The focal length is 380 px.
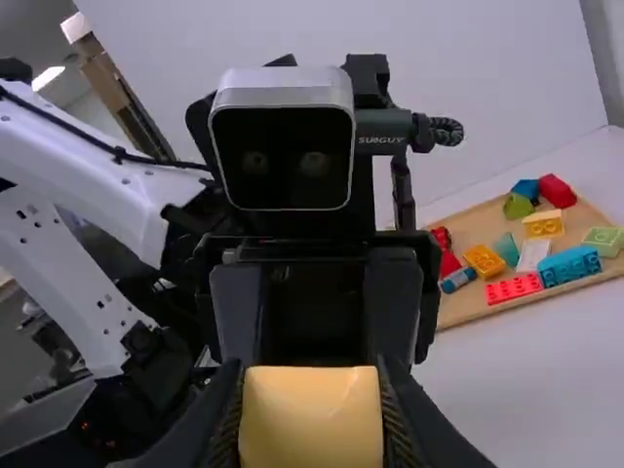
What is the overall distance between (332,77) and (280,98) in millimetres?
19

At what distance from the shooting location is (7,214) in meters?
0.321

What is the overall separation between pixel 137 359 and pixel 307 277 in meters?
0.311

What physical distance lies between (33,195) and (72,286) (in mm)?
88

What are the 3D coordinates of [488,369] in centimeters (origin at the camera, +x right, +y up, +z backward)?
(18.7, -13.9, -40.4)

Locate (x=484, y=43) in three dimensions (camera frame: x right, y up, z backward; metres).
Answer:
(0.301, 0.344, -0.667)

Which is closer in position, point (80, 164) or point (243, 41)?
point (80, 164)

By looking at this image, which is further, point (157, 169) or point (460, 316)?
point (460, 316)

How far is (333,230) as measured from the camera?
16.8 centimetres

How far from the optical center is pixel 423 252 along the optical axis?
0.162 meters

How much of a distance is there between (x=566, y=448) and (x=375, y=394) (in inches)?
12.58

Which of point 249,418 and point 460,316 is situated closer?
point 249,418

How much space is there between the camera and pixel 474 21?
25.76 inches

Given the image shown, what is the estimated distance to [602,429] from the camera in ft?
1.004

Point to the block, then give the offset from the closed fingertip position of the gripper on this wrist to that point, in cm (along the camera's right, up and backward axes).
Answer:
(312, 420), offset (-0.1, -0.6, 1.1)

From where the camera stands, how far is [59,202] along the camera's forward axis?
0.278m

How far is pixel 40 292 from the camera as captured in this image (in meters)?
0.345

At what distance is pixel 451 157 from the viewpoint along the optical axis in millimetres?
763
